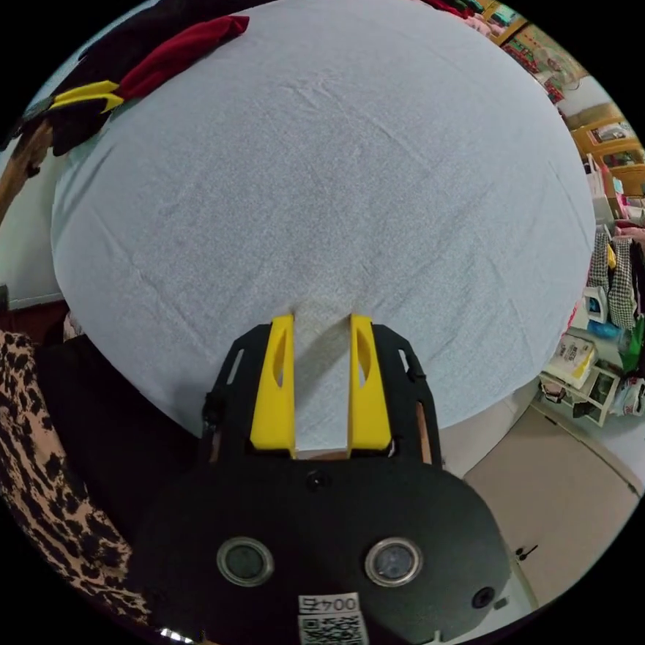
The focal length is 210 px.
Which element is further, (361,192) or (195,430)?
(195,430)

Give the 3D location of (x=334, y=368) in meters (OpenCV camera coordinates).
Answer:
(0.017, 0.064, 0.283)

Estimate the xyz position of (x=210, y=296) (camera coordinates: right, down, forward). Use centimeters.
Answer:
(-15.5, -3.7, 26.1)

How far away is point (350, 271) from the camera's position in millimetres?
255

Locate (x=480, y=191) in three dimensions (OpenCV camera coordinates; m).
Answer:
(0.249, -0.210, 0.230)

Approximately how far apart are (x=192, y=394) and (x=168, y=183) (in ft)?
1.13

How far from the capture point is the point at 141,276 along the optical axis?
249mm

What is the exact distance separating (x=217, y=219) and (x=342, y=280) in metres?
0.19

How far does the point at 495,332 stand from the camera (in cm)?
28.0

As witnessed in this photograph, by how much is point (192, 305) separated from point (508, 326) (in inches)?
20.51

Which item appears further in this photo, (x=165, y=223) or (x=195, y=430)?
(x=195, y=430)

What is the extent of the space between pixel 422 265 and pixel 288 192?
20.1 cm

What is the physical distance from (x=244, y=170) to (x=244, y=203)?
0.165 ft

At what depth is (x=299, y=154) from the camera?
0.22m

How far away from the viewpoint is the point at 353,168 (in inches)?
8.93

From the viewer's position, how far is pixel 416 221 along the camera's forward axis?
241 mm

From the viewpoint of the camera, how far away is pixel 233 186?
0.23 meters

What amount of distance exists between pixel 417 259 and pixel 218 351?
31.0cm

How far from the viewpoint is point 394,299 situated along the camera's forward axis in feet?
0.86

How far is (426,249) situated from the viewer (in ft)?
0.82
